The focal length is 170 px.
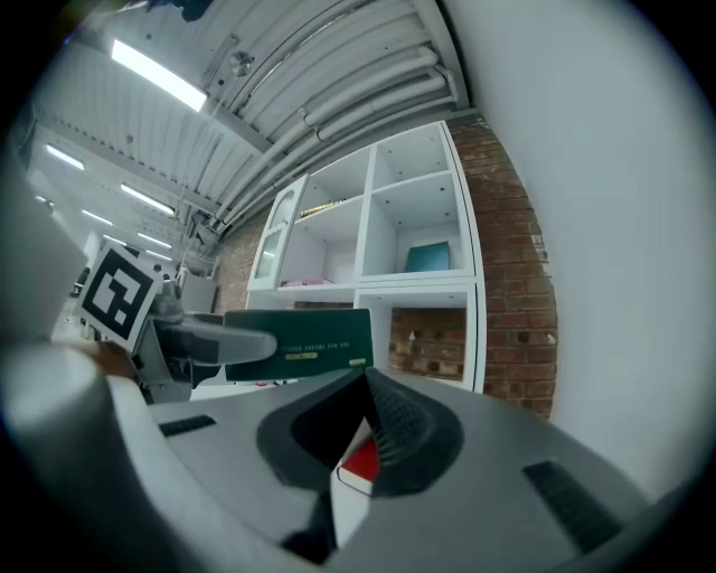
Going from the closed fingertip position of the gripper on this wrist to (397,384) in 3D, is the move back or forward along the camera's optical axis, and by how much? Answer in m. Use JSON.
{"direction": "back", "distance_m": 0.026}

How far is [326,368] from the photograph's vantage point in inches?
6.44

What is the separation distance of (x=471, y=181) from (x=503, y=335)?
0.696 m

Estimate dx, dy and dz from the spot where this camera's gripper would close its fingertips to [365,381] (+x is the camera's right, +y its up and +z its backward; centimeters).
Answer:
(1.0, -0.8, 0.7)

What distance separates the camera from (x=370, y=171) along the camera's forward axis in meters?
0.554

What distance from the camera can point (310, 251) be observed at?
0.829m

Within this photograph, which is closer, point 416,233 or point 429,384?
point 429,384

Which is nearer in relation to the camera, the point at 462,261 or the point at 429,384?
the point at 429,384

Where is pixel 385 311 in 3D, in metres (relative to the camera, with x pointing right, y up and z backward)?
(0.082, -0.091, -0.564)

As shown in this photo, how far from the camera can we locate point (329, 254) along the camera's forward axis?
90.7 cm

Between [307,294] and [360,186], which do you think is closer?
[307,294]

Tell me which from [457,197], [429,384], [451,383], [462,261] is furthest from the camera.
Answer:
[462,261]

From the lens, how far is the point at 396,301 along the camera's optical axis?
18.86 inches

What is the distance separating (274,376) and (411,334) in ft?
1.880

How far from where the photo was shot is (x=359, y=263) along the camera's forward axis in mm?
462

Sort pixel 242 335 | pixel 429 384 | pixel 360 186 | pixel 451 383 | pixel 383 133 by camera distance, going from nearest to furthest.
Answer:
pixel 429 384 < pixel 242 335 < pixel 451 383 < pixel 360 186 < pixel 383 133

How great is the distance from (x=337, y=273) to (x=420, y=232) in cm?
43.6

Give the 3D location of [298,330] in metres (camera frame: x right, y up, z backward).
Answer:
(-0.065, -0.047, -0.164)

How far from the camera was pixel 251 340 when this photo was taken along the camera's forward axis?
136mm

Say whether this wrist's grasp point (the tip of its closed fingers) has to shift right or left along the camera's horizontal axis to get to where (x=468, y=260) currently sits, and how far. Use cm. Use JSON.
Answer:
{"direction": "right", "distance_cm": 23.1}

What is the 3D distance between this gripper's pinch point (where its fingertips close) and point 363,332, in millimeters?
78

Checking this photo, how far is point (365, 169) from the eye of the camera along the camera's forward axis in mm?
742

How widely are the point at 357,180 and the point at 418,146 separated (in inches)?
14.16

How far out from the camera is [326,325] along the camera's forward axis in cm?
17.5

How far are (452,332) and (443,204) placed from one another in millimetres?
451

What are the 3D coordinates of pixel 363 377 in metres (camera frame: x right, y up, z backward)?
(0.001, -0.059, -0.099)

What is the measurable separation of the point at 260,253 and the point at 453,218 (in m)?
0.936
